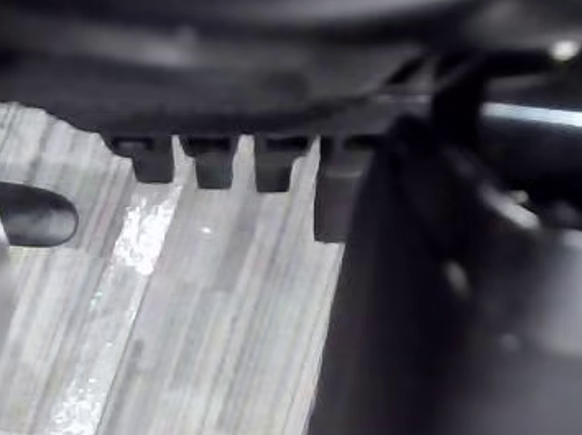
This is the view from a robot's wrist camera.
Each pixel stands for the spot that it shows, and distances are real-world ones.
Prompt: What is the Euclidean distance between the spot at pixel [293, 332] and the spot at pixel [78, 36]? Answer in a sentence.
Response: distance from the spot at pixel [293, 332] to the spot at pixel [78, 36] is roughly 70.5 cm

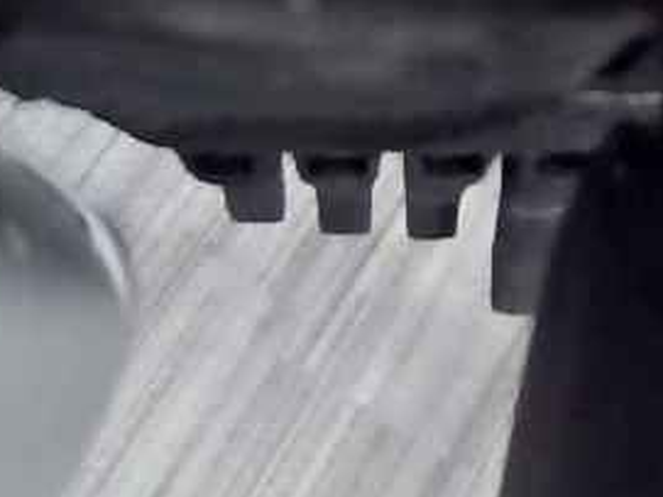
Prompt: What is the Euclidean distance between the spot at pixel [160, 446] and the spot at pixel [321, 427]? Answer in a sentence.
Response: distance from the spot at pixel [160, 446] to the spot at pixel [321, 427] is roughly 16.0 cm

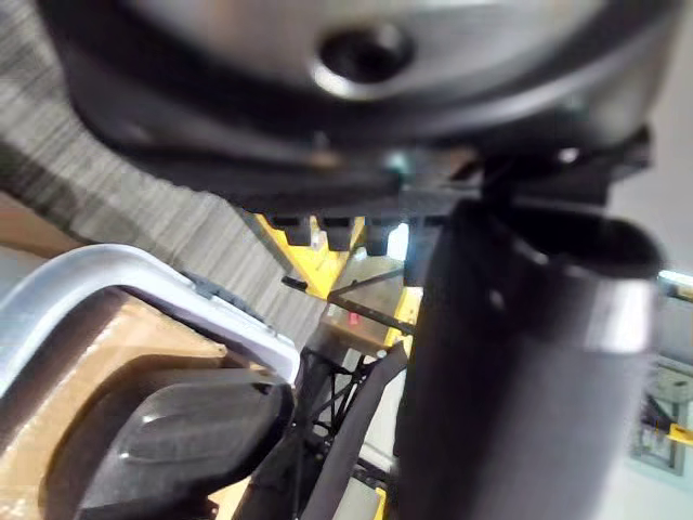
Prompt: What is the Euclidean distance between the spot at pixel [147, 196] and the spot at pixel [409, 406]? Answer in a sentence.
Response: distance from the spot at pixel [147, 196] to the spot at pixel [409, 406] is roughly 91.9 cm

